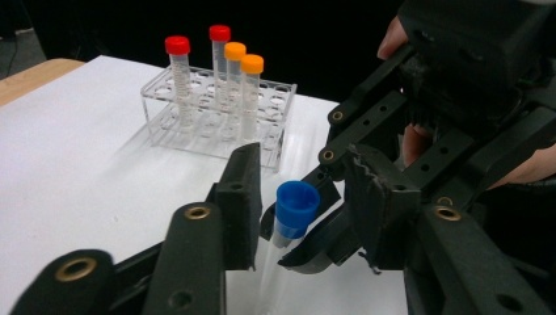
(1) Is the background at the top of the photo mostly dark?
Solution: Yes, it's mostly black.
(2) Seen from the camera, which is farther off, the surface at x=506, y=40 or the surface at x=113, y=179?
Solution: surface at x=113, y=179
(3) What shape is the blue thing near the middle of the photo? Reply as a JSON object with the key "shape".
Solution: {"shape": "cylinder"}
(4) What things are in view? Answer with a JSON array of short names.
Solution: ["clear rack", "tubes with red caps", "tubes with orange caps", "tube with a blue cap", "black grippers", "person's hand", "white surface"]
